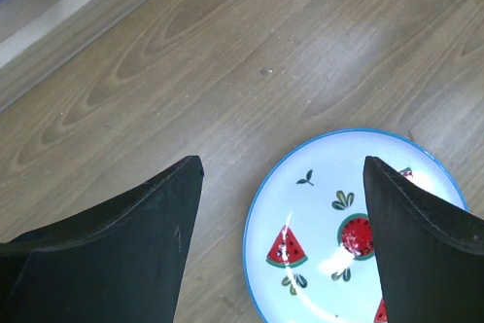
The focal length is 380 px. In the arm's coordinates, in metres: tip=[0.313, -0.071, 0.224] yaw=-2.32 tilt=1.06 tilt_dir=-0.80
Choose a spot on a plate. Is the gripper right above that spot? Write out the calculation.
Plate: at (309, 251)
Where the gripper would land: (273, 179)
Gap right in the image: about 0.032 m
Gap up in the image: about -0.063 m
Image right, in the arm's axes = (cos(yaw), sin(yaw)) = (cos(-2.32), sin(-2.32)) = (-0.681, -0.732)
Image up, in the arm's axes = (-sin(yaw), cos(yaw)) = (0.732, -0.681)
Move = gap right * image right + gap up * image up = 0.032 * (-0.681, -0.732) + (-0.063) * (0.732, -0.681) = (-0.068, 0.019) m
New position = tip + move = (0.313, -0.071) + (-0.068, 0.019) = (0.245, -0.052) m
Distance to move = sqrt((-0.068)^2 + 0.019^2) = 0.071 m
Lined up (within 0.02 m)? 0.071 >= 0.02, so no
